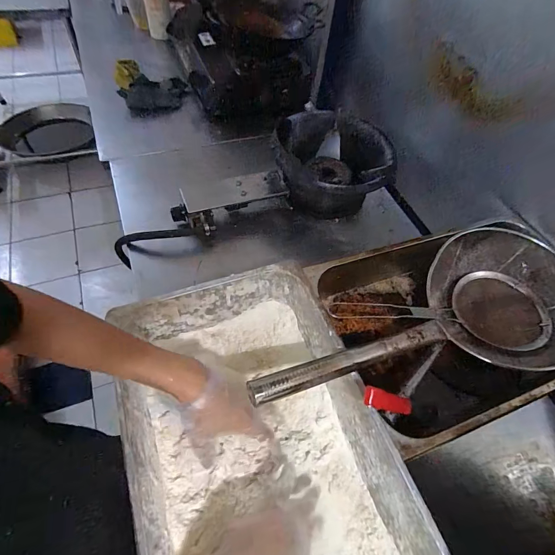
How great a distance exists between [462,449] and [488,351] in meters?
0.186

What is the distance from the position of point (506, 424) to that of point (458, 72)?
2.639 feet

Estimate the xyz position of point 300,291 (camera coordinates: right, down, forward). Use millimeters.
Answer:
(40, 25, 603)

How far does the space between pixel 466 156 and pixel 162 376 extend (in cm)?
89.6

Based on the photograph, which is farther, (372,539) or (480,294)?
(480,294)

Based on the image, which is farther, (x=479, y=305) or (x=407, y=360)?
(x=479, y=305)

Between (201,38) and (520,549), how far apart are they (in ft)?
5.049

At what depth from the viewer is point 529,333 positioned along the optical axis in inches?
26.45

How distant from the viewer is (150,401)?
0.548 meters

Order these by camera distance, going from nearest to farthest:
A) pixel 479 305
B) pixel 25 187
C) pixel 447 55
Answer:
pixel 479 305 < pixel 447 55 < pixel 25 187

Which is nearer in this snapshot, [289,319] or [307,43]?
[289,319]

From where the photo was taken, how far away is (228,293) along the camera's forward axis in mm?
587

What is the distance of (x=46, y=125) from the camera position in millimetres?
2161

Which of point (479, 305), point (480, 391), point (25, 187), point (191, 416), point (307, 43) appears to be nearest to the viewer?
point (191, 416)

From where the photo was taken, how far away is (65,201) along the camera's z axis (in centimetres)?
199.3

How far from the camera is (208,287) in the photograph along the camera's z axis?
56.0 centimetres

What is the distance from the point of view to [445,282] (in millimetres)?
689

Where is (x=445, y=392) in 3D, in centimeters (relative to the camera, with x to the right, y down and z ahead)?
(30.0, 20.6, 61.5)

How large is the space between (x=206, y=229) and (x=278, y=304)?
253 millimetres

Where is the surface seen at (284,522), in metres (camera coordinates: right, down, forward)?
(0.008, 0.277, 0.389)

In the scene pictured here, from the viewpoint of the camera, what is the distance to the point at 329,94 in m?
1.188

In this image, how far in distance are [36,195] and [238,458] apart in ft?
6.846

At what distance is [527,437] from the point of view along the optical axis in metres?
0.627
